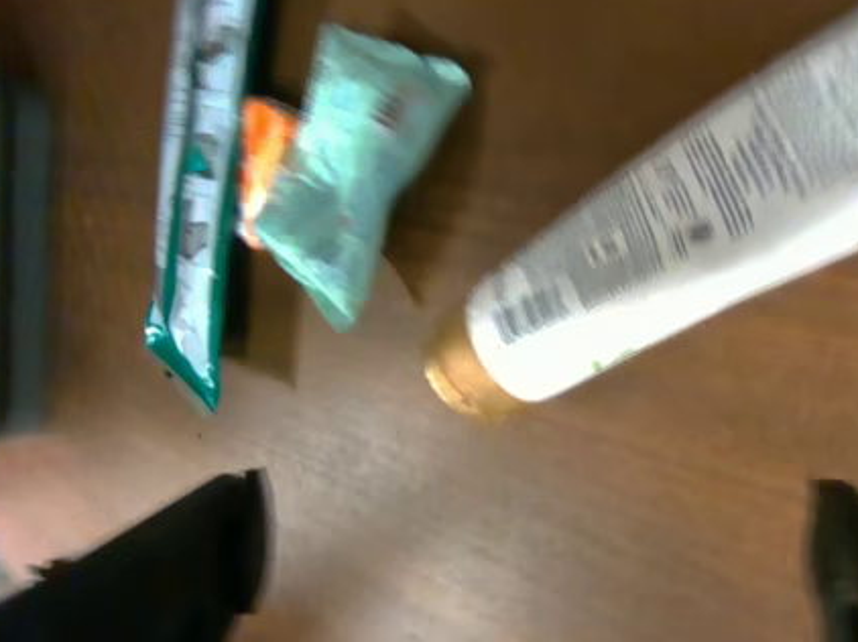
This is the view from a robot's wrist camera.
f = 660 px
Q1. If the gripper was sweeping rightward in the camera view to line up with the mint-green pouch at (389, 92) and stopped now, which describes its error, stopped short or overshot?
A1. Overshot

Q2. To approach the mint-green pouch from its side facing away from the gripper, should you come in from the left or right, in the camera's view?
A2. Left

